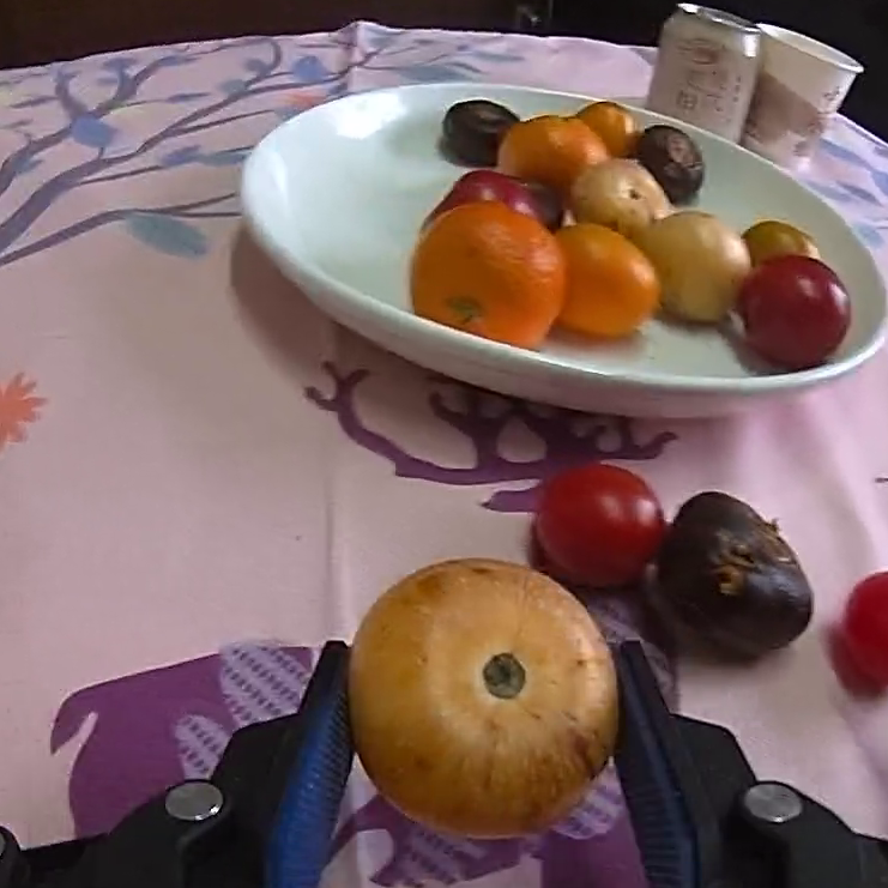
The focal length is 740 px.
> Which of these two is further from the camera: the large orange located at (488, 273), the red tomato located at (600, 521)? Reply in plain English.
Between the large orange located at (488, 273) and the red tomato located at (600, 521), the one lying at greater depth is the large orange.
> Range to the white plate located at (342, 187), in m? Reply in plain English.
Seen from the camera, the white plate located at (342, 187) lies at a depth of 0.291 m.
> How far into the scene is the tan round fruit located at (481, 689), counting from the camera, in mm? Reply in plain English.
The distance between the lens and the tan round fruit located at (481, 689) is 101 mm.
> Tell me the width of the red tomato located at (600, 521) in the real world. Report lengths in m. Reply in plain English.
The width of the red tomato located at (600, 521) is 0.030 m.
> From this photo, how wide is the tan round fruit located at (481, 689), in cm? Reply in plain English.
In reality, the tan round fruit located at (481, 689) is 3.9 cm wide.
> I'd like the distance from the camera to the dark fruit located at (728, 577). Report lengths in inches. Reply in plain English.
From where the picture was taken, the dark fruit located at (728, 577) is about 6.0 in away.
